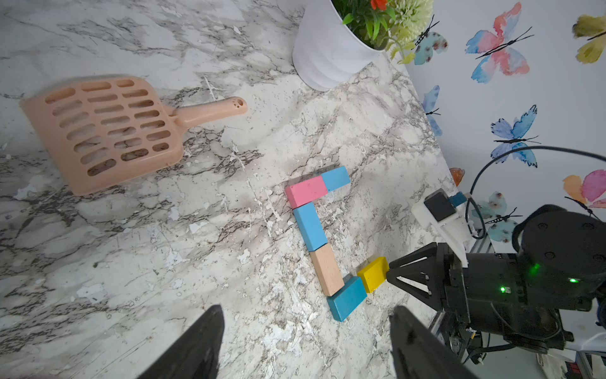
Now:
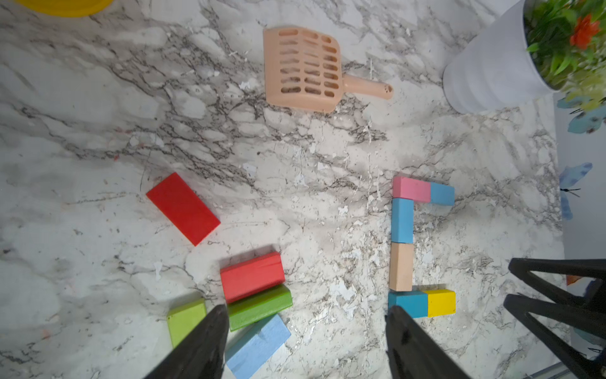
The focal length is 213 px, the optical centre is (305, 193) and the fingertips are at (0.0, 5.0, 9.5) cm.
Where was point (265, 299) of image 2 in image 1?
out of view
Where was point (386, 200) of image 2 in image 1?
[287, 215]
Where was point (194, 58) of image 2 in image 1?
out of view
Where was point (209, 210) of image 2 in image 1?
out of view
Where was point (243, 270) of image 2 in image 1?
out of view
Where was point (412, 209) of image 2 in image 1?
[314, 210]
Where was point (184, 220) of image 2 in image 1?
out of view
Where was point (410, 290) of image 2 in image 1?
[343, 285]
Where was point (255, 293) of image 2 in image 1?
out of view
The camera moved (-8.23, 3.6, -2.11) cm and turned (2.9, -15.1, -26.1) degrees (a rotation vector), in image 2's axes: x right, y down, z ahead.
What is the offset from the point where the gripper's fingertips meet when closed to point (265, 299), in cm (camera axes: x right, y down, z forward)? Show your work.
In image 1: out of view, so can't triangulate
Estimated depth: about 20.7 cm
Right of the camera: about -3.9 cm
Down from the camera: about 9.7 cm
From the fingertips = (right, down, depth) - fingertips = (-3.9, 9.7, 20.7) - (0.0, 5.0, 9.5) = (-3.9, 4.7, 11.2) cm
Between the fingers? no
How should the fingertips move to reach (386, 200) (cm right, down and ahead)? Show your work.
In image 1: (287, 215)
Lens distortion: small
Without the rotation = (287, 215) rotated by (-2.9, 15.1, 26.1) degrees = (331, 228)
Parallax in x = 331 - 386 = -55 px
Pixels from centre = 331 - 305 = 26 px
Depth = (focal length * move right - pixels from centre * move ahead) / parallax = (213 * (-8.23) - 26 * (-2.11)) / (-55) = (-1752.99 - (-54.86)) / (-55) = -1698.13 / (-55) = 30.9 cm
Right of the camera = (x - centre x) * depth / focal length = (386 - 305) * 30.9 / 213 = 11.8 cm
Down from the camera = (y - centre y) * depth / focal length = (200 - 193) * 30.9 / 213 = 1.0 cm
From the fingertips = (right, down, depth) - fingertips = (11.8, 1.0, 30.9) - (0.0, 5.0, 9.5) = (11.8, -4.0, 21.4) cm
Between the fingers? no
